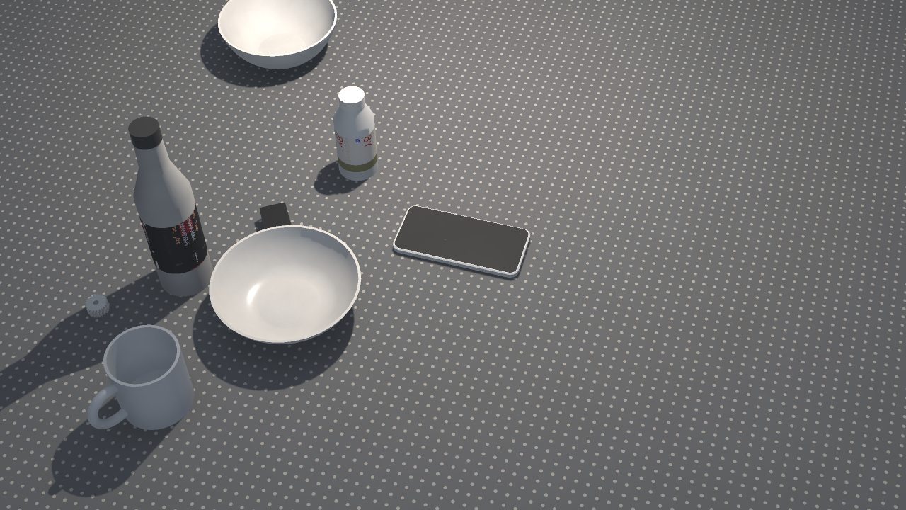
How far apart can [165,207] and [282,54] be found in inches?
14.46

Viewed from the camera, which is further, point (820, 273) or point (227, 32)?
point (227, 32)

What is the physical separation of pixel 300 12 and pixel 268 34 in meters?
0.054

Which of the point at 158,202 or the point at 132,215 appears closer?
the point at 158,202

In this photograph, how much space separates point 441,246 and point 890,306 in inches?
19.89

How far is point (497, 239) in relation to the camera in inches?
52.04

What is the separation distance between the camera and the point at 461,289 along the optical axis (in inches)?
50.58

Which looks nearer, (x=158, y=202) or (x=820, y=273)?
(x=158, y=202)

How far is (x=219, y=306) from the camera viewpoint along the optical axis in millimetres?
1229

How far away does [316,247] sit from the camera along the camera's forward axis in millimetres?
1294

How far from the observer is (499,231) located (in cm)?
133.0

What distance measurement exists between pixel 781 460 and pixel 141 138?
0.710 metres

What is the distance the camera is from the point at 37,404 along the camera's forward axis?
3.901 ft

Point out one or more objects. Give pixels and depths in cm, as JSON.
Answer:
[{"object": "phone", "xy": [462, 241], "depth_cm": 132.1}, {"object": "mug", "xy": [141, 365], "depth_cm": 119.7}]

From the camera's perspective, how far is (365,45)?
1.565 metres

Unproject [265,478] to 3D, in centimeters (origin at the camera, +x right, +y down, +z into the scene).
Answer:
(-18.5, 22.1, 113.0)

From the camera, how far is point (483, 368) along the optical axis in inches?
47.80

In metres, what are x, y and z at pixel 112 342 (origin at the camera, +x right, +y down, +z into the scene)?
(-0.341, 0.088, 1.143)
